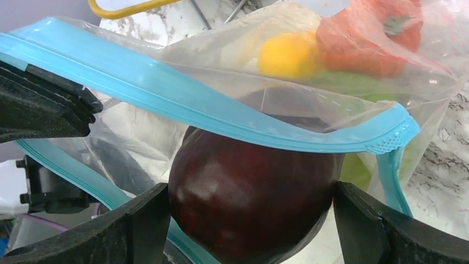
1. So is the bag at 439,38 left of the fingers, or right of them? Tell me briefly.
Right, no doubt.
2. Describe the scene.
A black gripper is around a shiny, dark red-brown rounded object at the mouth of a see-through bag with light blue edging. Yellow, orange-red and green items show through the plastic. A pale speckled surface lies underneath.
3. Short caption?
Gripper reaching into an open bag
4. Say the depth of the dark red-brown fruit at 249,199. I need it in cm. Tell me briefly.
I'd estimate 11.4 centimeters.
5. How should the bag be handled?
Gently, holding its edge open
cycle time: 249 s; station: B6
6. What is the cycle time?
The cycle time is 249 s.
